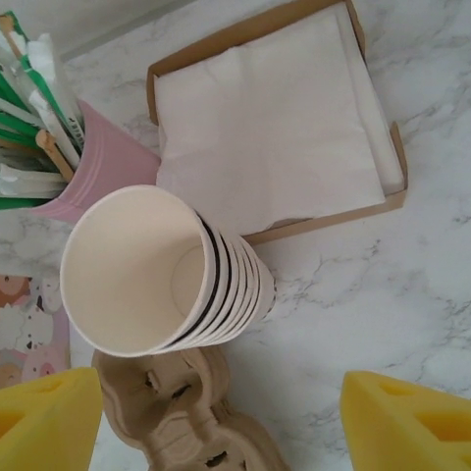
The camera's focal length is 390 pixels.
If the brown cardboard carrier at (261, 25) is handed over to where the top cup at (138, 280) sits, which way does it travel in the image, right or left? Answer: left
To stop the pink cup at (115, 162) from being pushed sideways into the brown cardboard carrier at (261, 25), which side of the pink cup at (115, 162) should a stopper go on, left or right, as the camera sees it? Answer: right
Reading the photo row by row from the bottom, which of the pink cup at (115, 162) or the brown cardboard carrier at (261, 25) would you reach first? Answer: the pink cup
If you spun the picture half a turn, which of the pink cup at (115, 162) or the top cup at (138, 280) would sit higher in the frame? Answer: the top cup
